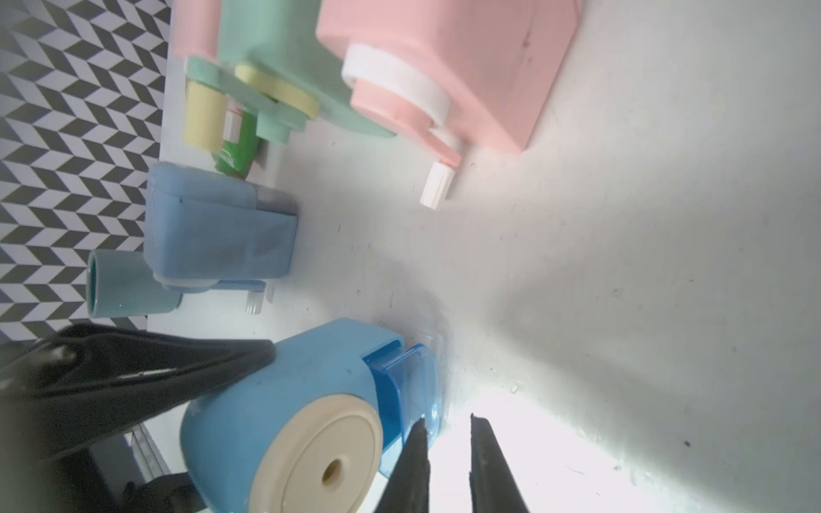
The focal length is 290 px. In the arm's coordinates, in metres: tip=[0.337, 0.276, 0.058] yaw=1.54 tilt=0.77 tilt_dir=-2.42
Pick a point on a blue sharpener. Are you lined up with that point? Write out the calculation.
Blue sharpener: at (285, 400)
Spot straight below the gripper: (489, 387)
Error right in the picture: about -0.057 m
Error up in the picture: about 0.001 m
Picture right, in the arm's axes = (cos(yaw), sin(yaw)) = (cos(1.54), sin(1.54)) = (0.031, 1.000)
Picture up, in the arm's axes = (-sin(yaw), cos(yaw)) = (-1.000, 0.031)
Move = error right * picture right + error up * picture up = -0.057 * (0.031, 1.000) + 0.001 * (-1.000, 0.031) = (-0.003, -0.057) m
Target = tip + move = (0.337, 0.276) + (-0.003, -0.057) = (0.334, 0.219) m
Distance to move = sqrt((-0.003)^2 + (-0.057)^2) = 0.057 m
Lined up (within 0.02 m)? 0.057 >= 0.02, so no
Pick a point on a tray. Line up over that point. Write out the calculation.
Tray: at (413, 377)
Spot straight below the gripper: (489, 387)
Error right in the picture: about -0.032 m
Error up in the picture: about 0.002 m
Picture right, in the arm's axes = (cos(yaw), sin(yaw)) = (cos(1.54), sin(1.54)) = (0.031, 1.000)
Picture up, in the arm's axes = (-sin(yaw), cos(yaw)) = (-1.000, 0.031)
Move = error right * picture right + error up * picture up = -0.032 * (0.031, 1.000) + 0.002 * (-1.000, 0.031) = (-0.003, -0.032) m
Target = tip + move = (0.337, 0.276) + (-0.003, -0.032) = (0.334, 0.244) m
Distance to move = sqrt((-0.003)^2 + (-0.032)^2) = 0.032 m
Lined up before moving (within 0.02 m)? 0.032 >= 0.02, so no
